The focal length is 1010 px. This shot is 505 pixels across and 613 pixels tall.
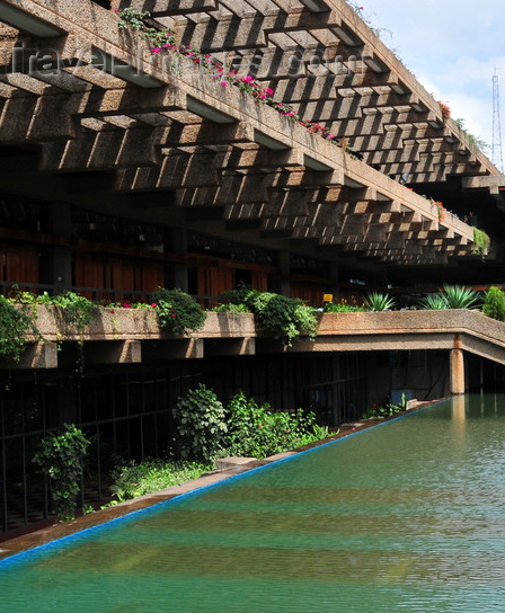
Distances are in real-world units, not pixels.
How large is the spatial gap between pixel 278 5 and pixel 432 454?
11877 millimetres

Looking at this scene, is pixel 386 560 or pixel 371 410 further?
pixel 371 410

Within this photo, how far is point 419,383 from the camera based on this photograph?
41652mm

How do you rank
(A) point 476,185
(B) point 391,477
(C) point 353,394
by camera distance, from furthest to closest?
(A) point 476,185 > (C) point 353,394 > (B) point 391,477

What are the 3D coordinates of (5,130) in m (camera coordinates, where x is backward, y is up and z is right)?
(-17.73, 3.06, -4.30)

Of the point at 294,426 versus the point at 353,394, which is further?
the point at 353,394

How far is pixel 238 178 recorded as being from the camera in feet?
86.2

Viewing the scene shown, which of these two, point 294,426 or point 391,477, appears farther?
point 294,426

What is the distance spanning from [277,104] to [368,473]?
9413 mm

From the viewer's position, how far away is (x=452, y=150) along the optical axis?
44837 millimetres

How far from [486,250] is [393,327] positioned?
2540 cm

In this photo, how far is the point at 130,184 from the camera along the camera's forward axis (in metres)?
23.4

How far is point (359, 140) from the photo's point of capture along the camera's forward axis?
38.0 meters

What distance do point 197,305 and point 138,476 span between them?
4.05 metres

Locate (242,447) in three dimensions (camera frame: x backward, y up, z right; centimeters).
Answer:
(-2500, -350, -24)

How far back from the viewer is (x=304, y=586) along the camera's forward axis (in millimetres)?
9778

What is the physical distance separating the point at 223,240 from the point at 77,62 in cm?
1857

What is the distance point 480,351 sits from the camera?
31.2m

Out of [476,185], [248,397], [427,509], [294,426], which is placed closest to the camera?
[427,509]

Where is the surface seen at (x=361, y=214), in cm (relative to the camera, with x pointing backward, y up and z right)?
(-3335, 301, 357)

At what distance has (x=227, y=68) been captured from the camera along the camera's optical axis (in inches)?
906

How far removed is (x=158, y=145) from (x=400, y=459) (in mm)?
7873

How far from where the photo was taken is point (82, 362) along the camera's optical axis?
19376 mm
